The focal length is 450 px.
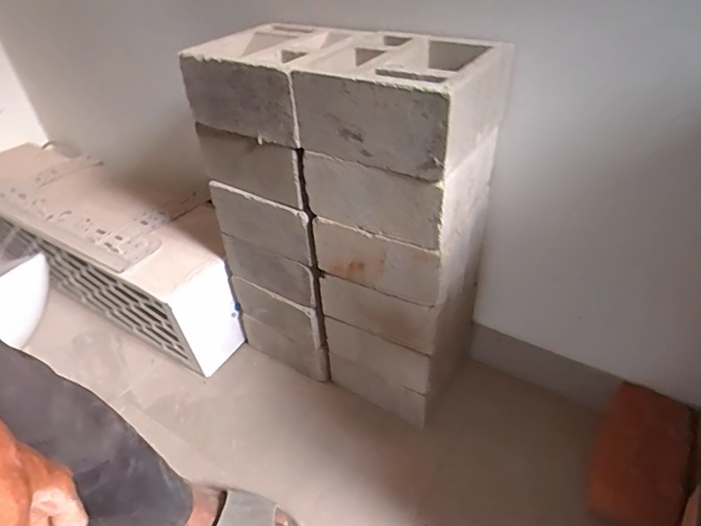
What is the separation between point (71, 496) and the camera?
364mm

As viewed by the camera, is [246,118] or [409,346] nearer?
[246,118]

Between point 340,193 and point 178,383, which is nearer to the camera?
point 340,193

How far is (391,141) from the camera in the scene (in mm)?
500

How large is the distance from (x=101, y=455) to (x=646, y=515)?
697 mm

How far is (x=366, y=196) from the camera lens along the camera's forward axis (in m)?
0.57

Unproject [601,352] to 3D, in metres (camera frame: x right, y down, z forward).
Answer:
(0.421, 0.150, 0.762)

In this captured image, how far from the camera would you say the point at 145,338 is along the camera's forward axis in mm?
958

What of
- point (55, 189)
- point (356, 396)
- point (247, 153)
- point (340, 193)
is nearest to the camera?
point (340, 193)

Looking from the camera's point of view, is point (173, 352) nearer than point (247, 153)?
No

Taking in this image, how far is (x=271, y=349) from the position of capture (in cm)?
92.0

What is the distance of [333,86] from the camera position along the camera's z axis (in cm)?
50.0

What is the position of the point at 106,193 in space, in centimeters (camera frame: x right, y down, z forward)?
(-57.0, -16.2, 106.3)

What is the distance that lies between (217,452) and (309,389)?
0.632 ft

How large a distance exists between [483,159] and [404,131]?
0.15 m

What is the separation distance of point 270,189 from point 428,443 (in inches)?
19.69

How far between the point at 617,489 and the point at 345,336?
0.46 metres

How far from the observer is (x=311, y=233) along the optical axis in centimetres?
65.7

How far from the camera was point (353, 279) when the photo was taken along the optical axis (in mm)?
666

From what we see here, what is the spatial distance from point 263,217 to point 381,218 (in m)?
0.21

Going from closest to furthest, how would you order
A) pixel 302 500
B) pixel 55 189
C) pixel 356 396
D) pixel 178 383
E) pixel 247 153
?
pixel 247 153
pixel 302 500
pixel 356 396
pixel 178 383
pixel 55 189

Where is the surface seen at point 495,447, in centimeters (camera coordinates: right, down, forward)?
(23.8, 30.3, 74.7)

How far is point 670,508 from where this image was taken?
61.9cm
